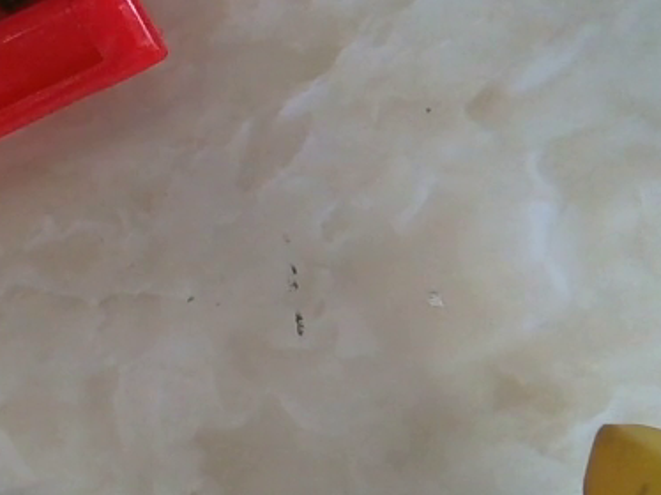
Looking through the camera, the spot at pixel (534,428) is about 209 mm away.
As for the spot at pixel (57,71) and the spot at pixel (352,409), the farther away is the spot at pixel (352,409).
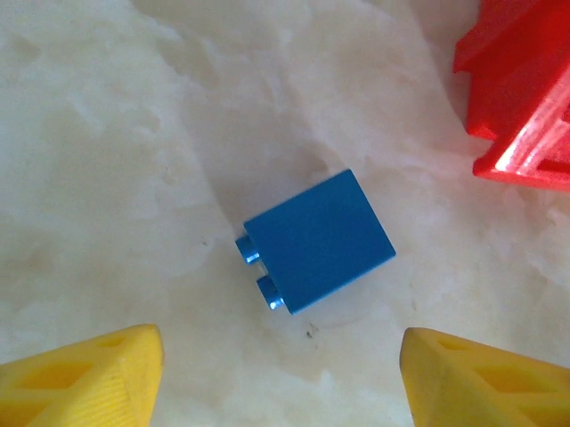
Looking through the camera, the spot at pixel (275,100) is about 144 mm away.
